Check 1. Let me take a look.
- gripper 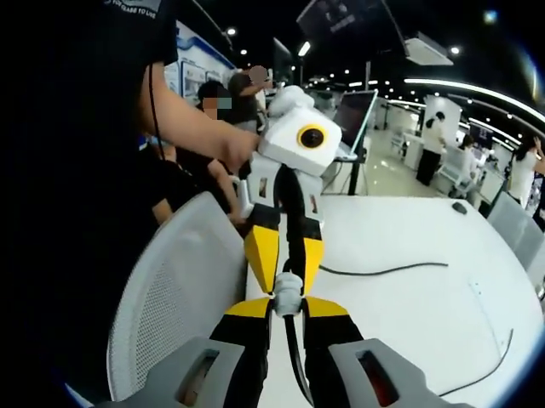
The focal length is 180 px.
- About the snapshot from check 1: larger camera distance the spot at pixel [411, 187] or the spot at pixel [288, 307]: spot at pixel [411, 187]
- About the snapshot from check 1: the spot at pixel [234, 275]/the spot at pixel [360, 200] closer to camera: spot at pixel [234, 275]
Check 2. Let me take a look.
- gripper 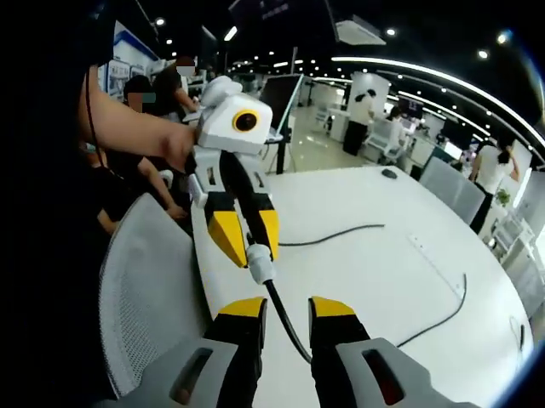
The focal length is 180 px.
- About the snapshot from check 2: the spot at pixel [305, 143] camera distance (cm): 353
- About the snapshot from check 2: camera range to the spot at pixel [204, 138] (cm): 15
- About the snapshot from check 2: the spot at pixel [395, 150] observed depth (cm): 242
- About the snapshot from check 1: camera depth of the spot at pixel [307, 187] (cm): 18
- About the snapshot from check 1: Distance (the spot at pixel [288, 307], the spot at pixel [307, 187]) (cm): 12
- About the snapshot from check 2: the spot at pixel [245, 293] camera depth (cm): 31
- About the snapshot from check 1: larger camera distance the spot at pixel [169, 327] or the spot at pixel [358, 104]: spot at pixel [358, 104]
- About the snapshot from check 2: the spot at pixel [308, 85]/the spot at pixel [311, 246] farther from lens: spot at pixel [308, 85]
